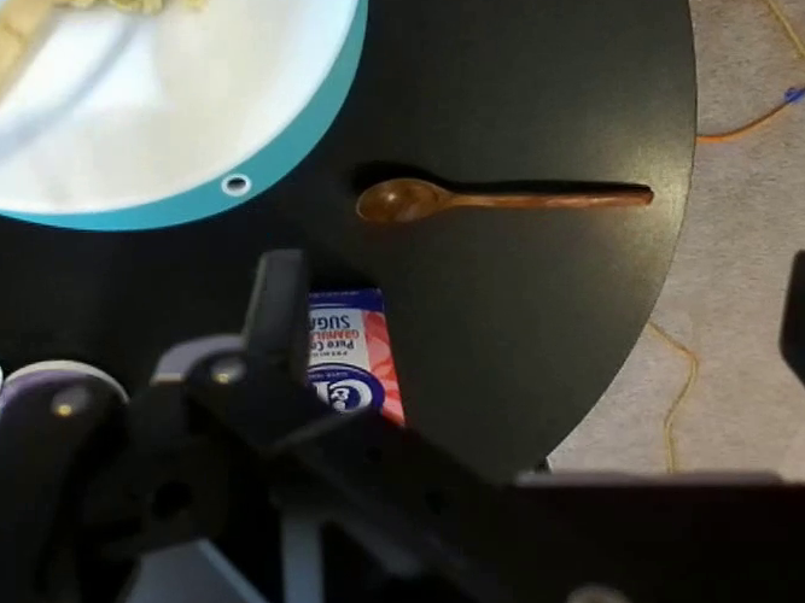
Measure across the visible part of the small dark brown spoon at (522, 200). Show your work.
Actual size ≈ 23.0 cm
Opposite edges: (357, 200), (652, 200)
Size in the image = 652 − 357 = 295 px
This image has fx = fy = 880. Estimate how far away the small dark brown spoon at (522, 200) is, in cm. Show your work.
Distance from the camera = focal length × actual size ÷ size in the image = 880 × 23.0 ÷ 295 = 68.6 cm
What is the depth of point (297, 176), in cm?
64.2
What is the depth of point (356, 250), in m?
0.686
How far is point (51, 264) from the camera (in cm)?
65.9
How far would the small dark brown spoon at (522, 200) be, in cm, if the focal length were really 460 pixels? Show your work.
Distance from the camera = focal length × actual size ÷ size in the image = 460 × 23.0 ÷ 295 = 35.9 cm
